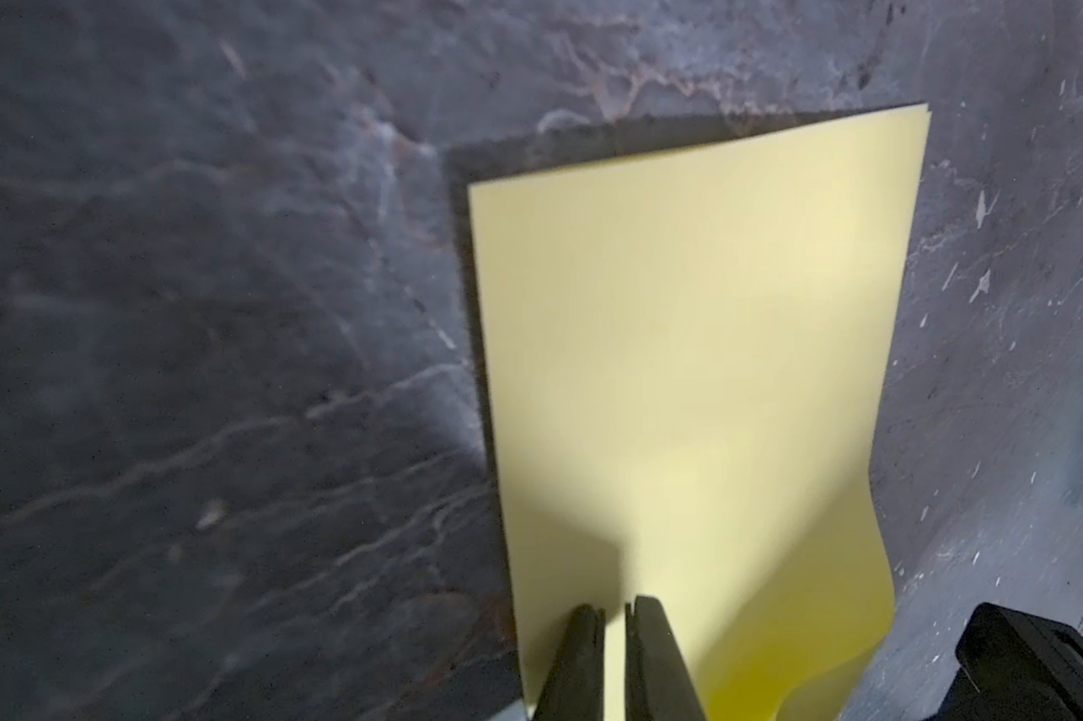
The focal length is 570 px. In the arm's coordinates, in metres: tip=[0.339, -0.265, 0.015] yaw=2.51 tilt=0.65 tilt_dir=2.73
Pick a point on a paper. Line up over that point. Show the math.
Paper: pixel (692, 281)
Where the gripper would land: (594, 626)
Offset right in the image ≈ 0.016 m
Offset up in the image ≈ 0.056 m
Image right, in the arm's axes = (cos(yaw), sin(yaw)) = (cos(2.51), sin(2.51)) = (-0.807, 0.590)
Image up, in the arm's axes = (-sin(yaw), cos(yaw)) = (-0.590, -0.807)
Move = offset right · image right + offset up · image up = 0.016 · (-0.807, 0.590) + 0.056 · (-0.590, -0.807) = (-0.046, -0.036) m
Target = tip + move = (0.339, -0.265) + (-0.046, -0.036) = (0.293, -0.301) m
Distance to move = √((-0.046)² + (-0.036)²) = 0.058 m
Lined up before moving (within 0.02 m)? 0.058 ≥ 0.02, so no
